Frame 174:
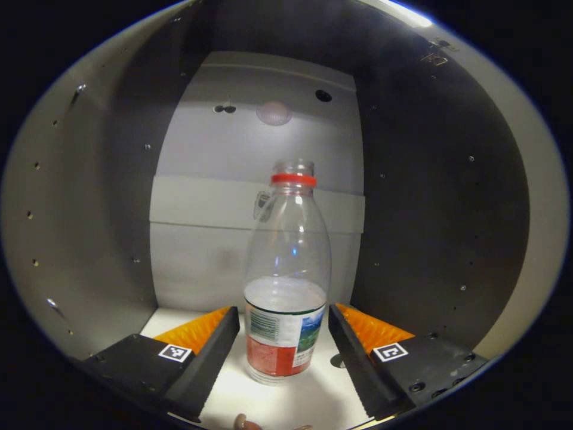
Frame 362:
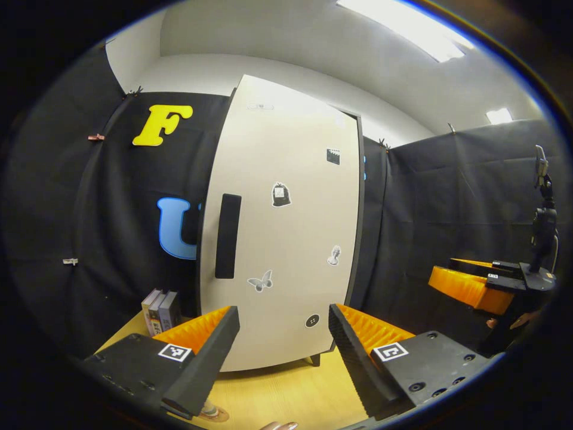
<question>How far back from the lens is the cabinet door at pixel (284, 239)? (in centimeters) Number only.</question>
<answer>40.9</answer>
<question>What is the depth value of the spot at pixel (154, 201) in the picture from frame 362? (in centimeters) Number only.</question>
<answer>72.1</answer>
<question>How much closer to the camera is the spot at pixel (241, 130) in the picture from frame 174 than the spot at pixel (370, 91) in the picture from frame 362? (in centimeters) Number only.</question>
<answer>139.9</answer>
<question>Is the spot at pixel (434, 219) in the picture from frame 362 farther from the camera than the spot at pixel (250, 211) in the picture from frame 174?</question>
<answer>Yep.</answer>
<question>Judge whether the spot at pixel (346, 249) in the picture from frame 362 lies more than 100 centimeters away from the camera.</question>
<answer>Nope.</answer>
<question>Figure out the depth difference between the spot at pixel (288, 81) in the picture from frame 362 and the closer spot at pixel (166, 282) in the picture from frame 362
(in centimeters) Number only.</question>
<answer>53.8</answer>
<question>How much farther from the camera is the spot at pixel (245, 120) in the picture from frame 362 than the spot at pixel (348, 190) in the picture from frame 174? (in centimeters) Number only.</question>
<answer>7.6</answer>
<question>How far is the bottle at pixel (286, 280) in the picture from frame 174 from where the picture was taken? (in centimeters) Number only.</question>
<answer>11.1</answer>
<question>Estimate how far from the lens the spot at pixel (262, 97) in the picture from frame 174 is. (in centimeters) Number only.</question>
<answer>29.0</answer>
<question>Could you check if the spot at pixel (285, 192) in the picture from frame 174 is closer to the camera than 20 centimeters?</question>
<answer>Yep.</answer>
